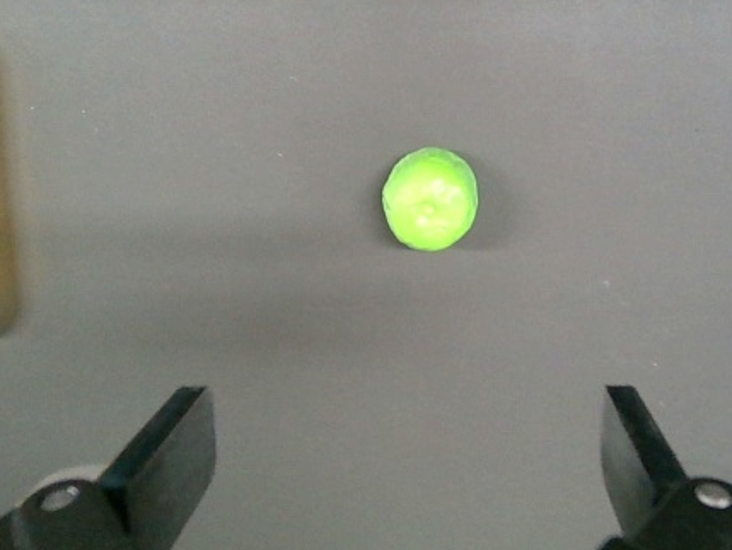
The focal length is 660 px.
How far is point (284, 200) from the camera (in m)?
0.550
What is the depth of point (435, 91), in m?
0.534
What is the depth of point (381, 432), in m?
0.583
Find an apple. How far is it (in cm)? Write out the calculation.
Pixel: (430, 200)
Endpoints: (429, 147), (429, 251)
Span in the image = 251 - 147 = 104 px
True span: about 7.7 cm
Depth = focal length * true span / span in the image = 660 * 7.7 / 104 = 48.9 cm
